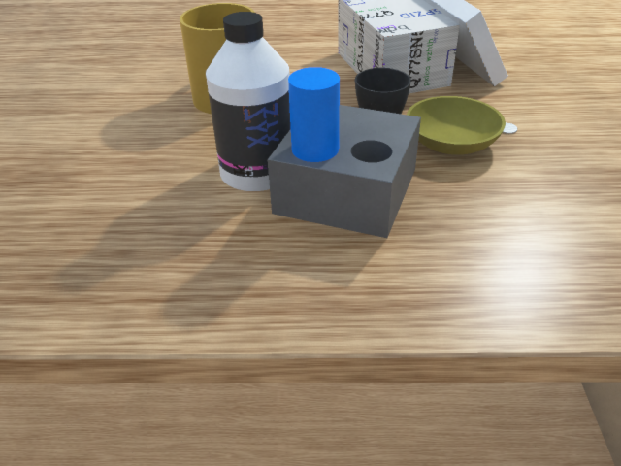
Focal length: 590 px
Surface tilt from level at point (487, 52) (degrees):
90
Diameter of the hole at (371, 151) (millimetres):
32
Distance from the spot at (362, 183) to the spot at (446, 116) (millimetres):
195
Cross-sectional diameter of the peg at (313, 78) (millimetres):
37
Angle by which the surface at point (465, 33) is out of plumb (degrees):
31
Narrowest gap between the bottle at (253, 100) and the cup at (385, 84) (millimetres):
93
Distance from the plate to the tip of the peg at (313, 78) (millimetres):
60
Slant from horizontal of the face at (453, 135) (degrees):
0
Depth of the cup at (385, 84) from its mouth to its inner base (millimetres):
37
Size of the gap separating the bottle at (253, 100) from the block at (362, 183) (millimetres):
4
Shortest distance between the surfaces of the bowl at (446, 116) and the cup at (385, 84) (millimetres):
12
